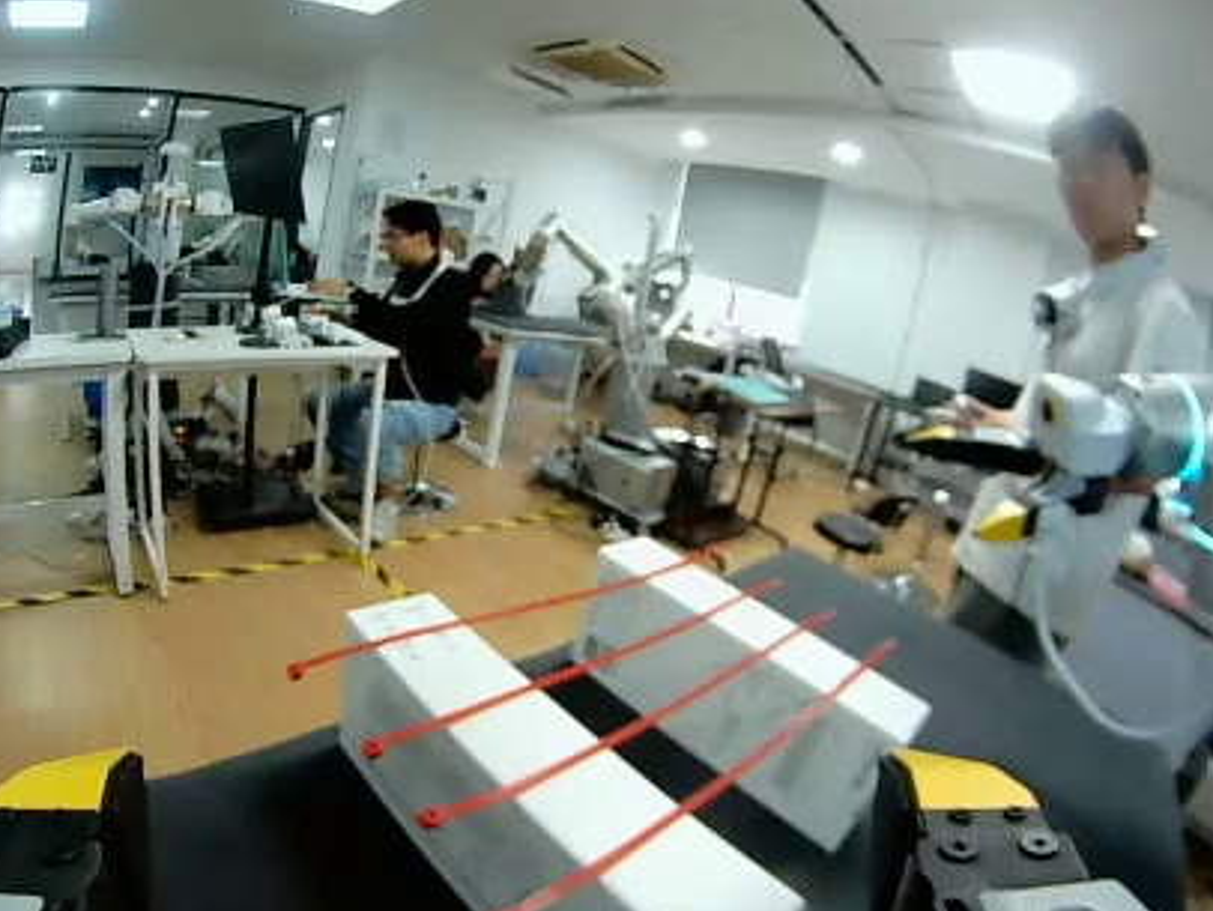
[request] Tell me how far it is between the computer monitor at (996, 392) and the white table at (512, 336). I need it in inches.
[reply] 133.3 inches
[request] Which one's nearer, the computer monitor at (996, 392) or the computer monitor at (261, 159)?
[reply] The computer monitor at (261, 159)
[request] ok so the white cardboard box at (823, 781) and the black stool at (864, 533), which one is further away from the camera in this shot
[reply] The black stool
